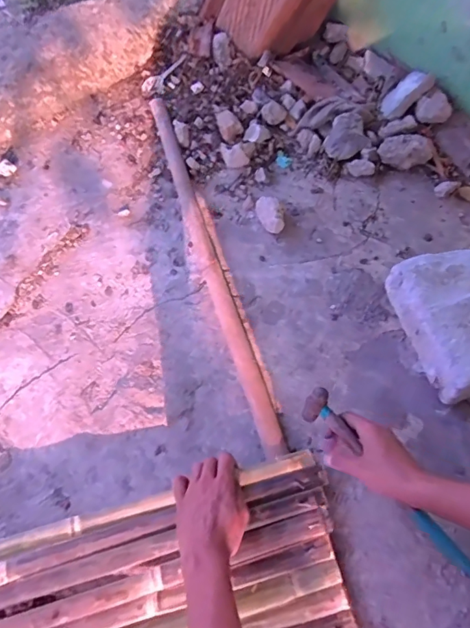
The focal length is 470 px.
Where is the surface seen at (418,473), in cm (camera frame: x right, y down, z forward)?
(21.9, 19.0, 56.8)

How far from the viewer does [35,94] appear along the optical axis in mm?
1122

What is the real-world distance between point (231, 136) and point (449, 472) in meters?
0.78

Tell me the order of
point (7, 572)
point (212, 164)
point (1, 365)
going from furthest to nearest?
point (212, 164)
point (1, 365)
point (7, 572)

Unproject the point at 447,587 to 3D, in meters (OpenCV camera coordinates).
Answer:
(0.281, 0.362, 0.634)

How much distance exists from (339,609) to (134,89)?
45.98 inches

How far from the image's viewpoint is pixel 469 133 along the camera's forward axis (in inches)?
37.82

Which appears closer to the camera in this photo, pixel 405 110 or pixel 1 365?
pixel 1 365

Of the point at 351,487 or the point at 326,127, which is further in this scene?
the point at 326,127

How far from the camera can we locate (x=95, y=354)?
835 millimetres

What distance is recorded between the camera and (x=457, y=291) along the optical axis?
718mm

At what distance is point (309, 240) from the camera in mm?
926

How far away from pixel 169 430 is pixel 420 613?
1.378 feet

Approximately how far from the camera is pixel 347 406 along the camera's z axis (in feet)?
2.45

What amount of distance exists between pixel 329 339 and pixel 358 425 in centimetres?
19.9

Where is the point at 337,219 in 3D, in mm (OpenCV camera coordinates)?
(205, -189, 938)

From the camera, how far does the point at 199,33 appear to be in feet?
3.87

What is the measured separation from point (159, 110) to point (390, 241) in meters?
0.62

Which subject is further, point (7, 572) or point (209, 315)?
point (209, 315)

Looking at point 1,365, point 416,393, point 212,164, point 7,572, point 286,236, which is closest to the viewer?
point 7,572

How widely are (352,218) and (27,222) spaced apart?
681mm

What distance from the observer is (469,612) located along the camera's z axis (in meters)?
0.62

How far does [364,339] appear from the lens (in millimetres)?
813
